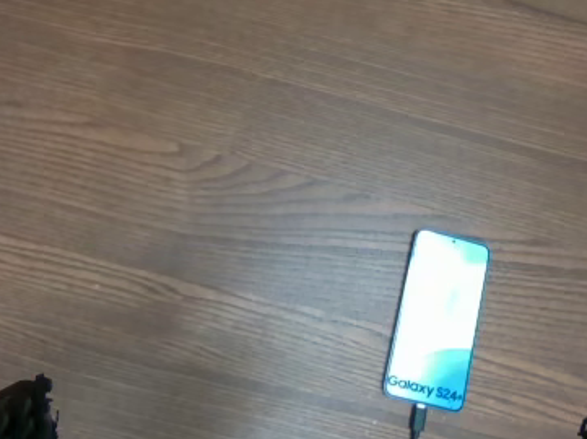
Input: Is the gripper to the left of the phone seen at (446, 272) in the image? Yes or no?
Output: yes
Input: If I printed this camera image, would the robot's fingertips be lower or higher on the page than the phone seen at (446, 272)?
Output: lower
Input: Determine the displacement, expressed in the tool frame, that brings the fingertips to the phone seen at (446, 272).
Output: 5.2 inches to the right / 7.4 inches down / 14.1 inches forward
